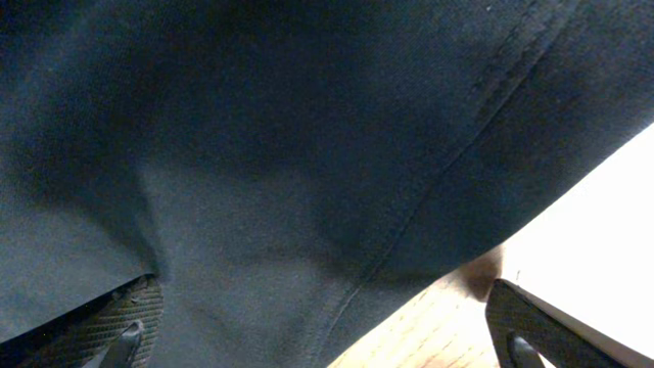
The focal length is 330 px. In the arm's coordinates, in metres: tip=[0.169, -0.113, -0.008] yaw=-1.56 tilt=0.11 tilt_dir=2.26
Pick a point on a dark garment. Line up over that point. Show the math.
Dark garment: pixel (284, 152)
Where the gripper would land: (324, 290)
Error right in the picture ≈ -0.011 m
Error up in the picture ≈ 0.042 m
Picture right, in the arm's axes = (cos(yaw), sin(yaw)) = (cos(-1.56), sin(-1.56)) = (0.011, -1.000)
Picture up, in the arm's axes = (-sin(yaw), cos(yaw)) = (1.000, 0.011)
Move = error right × picture right + error up × picture up = -0.011 × (0.011, -1.000) + 0.042 × (1.000, 0.011) = (0.042, 0.011) m
Goal = tip + move = (0.169, -0.113) + (0.042, 0.011) = (0.211, -0.102) m
Distance to move = √(0.042² + 0.011²) = 0.043 m
Lined up to begin with (within 0.02 m)? 0.043 ≥ 0.02, so no
